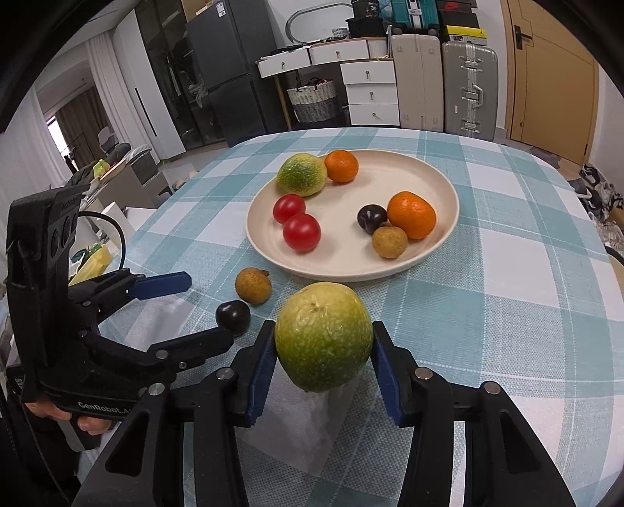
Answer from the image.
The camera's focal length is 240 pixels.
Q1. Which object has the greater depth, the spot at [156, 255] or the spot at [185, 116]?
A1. Probably the spot at [185, 116].

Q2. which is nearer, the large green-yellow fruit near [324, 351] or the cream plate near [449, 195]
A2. Should be the large green-yellow fruit.

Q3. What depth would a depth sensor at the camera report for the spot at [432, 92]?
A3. Approximately 1172 mm.

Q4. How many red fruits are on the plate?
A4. Two.

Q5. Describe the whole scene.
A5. A table with a blue-green and white checked cloth holds a cream plate of colourful fruit, with a few more pieces lying outside it. Black gripper jaws hold a green-yellow fruit in the foreground, and another black gripper is at the left. Behind the table are suitcases, white drawers, a dark fridge and a wooden door.

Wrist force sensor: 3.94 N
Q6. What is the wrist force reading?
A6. 3.94 N.

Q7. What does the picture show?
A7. A black gripper is closed around a green-yellow fruit at a checked table, with a plate of assorted fruit behind it.

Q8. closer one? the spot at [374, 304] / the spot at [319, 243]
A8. The spot at [374, 304] sits closer.

